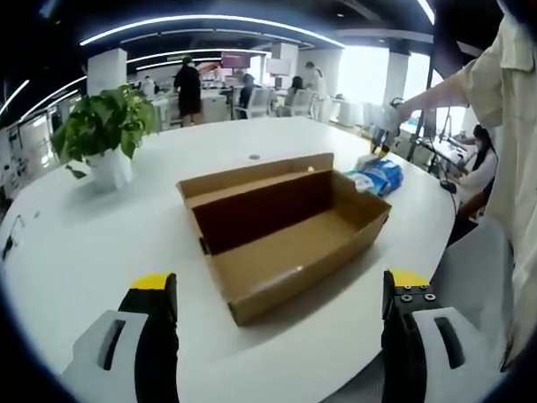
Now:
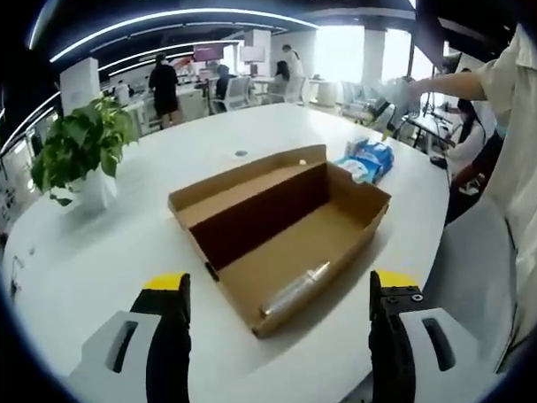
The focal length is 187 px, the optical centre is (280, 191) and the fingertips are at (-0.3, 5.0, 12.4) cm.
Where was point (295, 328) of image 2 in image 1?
[278, 320]
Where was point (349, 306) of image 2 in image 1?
[339, 307]
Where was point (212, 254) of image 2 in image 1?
[210, 237]
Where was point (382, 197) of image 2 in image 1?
[382, 206]
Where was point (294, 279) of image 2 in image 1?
[284, 273]
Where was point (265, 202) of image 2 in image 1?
[269, 198]
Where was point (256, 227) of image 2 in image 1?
[256, 220]
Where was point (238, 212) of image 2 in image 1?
[242, 202]
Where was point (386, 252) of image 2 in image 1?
[383, 261]
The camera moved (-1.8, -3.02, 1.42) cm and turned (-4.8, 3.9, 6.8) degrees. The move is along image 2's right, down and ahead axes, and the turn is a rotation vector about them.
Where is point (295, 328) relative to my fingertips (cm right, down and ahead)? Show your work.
Same point in image 1: (278, 320)
Lens distortion: too large to triangulate
Depth ≈ 20.0 cm
Right of the camera ≈ 1.9 cm
Down from the camera ≈ 18.2 cm
From the fingertips = (right, down, depth) − fingertips = (1.9, 18.2, 20.0) − (-0.3, 5.0, 12.4) = (2.2, 13.2, 7.6) cm
Between the fingers? no
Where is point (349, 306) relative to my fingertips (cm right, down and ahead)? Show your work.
Same point in image 1: (339, 307)
Lens distortion: too large to triangulate
Depth ≈ 22.1 cm
Right of the camera ≈ 10.0 cm
Down from the camera ≈ 16.8 cm
From the fingertips = (right, down, depth) − fingertips = (10.0, 16.8, 22.1) − (-0.3, 5.0, 12.4) = (10.3, 11.8, 9.7) cm
Between the fingers? no
